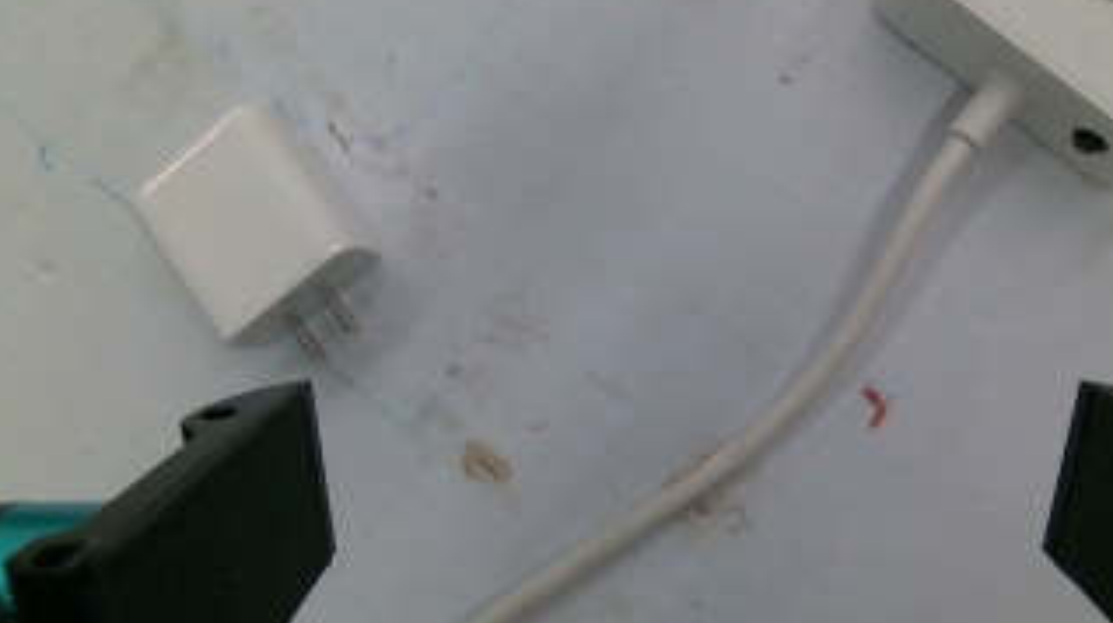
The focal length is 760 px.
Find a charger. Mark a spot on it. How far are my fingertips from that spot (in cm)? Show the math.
Where the fingertips would meet: at (684, 449), depth ≈ 11.4 cm
Charger: at (250, 222), depth ≈ 20.4 cm
Ahead = object depth - fingertip depth = 20.4 - 11.4 = 9.0 cm
Right of the fingertips ≈ -10.9 cm
Down from the fingertips ≈ -5.5 cm
Straight-line distance = sqrt(ahead^2 + right^2 + down^2) = sqrt(9.0^2 + (-10.9)^2 + (-5.5)^2) = 15.2 cm
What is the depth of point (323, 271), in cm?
20.6
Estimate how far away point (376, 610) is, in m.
0.23
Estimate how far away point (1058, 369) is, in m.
0.21
